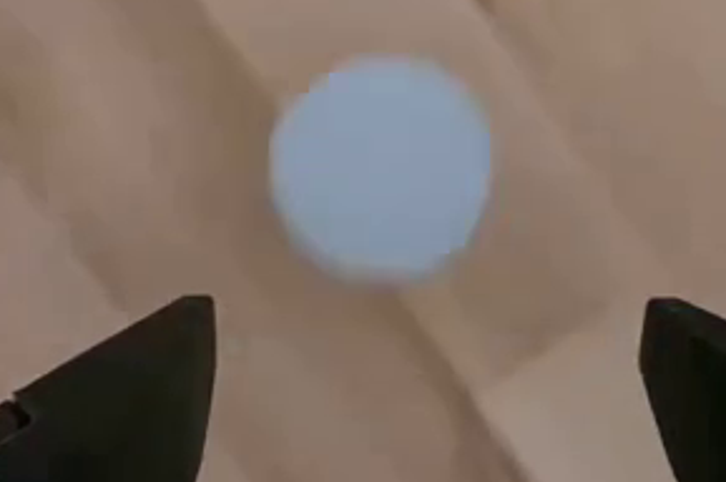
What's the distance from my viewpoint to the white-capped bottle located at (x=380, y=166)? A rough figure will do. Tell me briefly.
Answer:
9 cm from the camera.
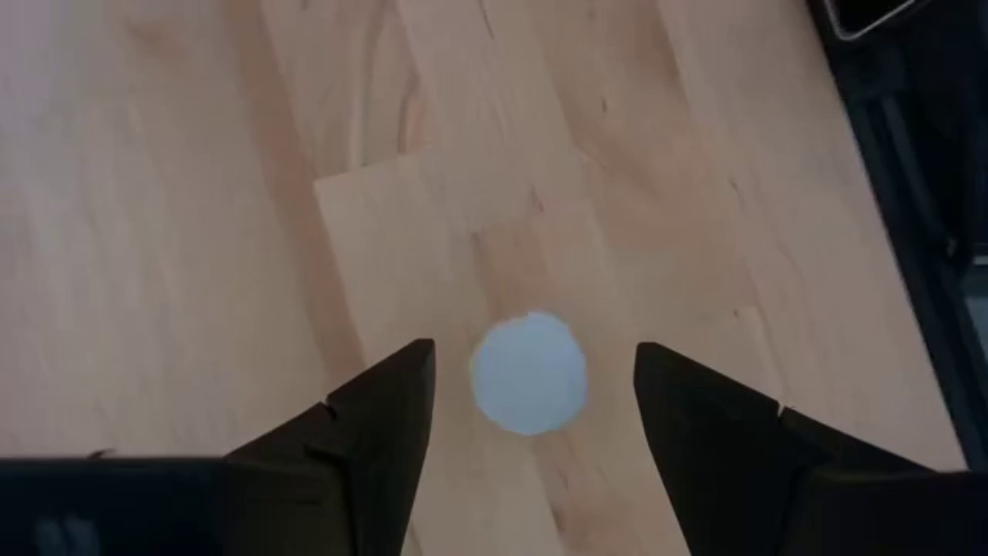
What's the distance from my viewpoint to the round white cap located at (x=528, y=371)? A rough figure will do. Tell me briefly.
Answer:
12 cm from the camera.
